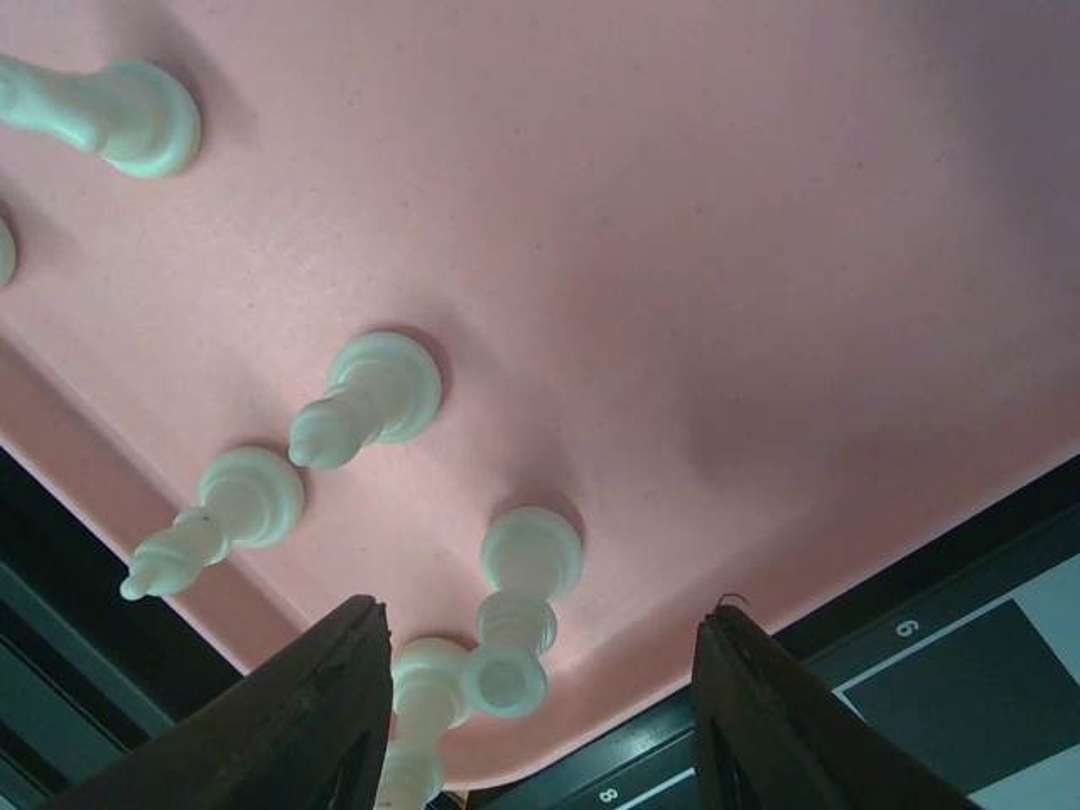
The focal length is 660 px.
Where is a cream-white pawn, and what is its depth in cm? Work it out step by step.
Pixel: (248, 507)
Endpoints: (132, 557), (297, 475)
Size in the image = sqrt((297 - 132)^2 + (557 - 475)^2) = 184 px
True size ≈ 3.2 cm
Depth = focal length * true size / size in the image = 660 * 3.2 / 184 = 11.5 cm
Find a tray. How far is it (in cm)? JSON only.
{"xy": [729, 262], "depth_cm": 10.7}
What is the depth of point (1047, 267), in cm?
10.3
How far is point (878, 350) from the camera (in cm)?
10.9
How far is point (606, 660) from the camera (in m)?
0.131
